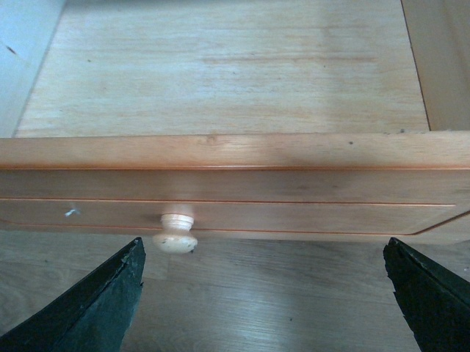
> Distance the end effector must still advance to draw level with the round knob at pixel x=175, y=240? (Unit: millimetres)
around 44 millimetres
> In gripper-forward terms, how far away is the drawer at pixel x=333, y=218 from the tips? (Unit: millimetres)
around 47 millimetres
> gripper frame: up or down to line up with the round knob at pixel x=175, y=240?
down
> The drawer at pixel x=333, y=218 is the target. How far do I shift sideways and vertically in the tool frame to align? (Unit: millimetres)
right by 43 millimetres, then down by 25 millimetres
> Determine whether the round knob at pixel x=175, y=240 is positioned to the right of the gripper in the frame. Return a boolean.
false
